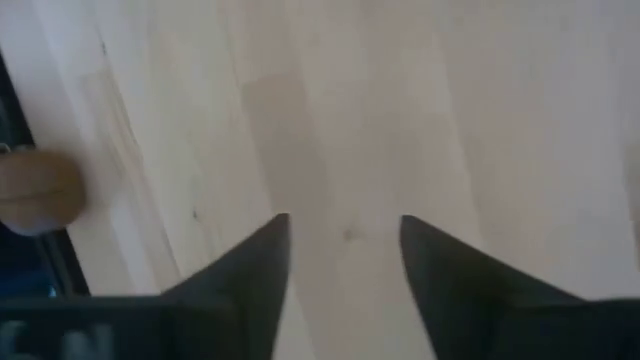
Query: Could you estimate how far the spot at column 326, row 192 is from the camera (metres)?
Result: 0.239 metres.
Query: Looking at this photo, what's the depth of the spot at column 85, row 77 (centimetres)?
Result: 25.2 centimetres.
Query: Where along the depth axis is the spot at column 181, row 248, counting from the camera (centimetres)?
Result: 26.5 centimetres.
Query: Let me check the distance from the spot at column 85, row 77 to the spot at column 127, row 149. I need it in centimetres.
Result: 6.4 centimetres.
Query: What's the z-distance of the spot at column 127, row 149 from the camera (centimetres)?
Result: 25.8 centimetres.
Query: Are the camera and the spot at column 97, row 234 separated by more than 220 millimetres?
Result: Yes.
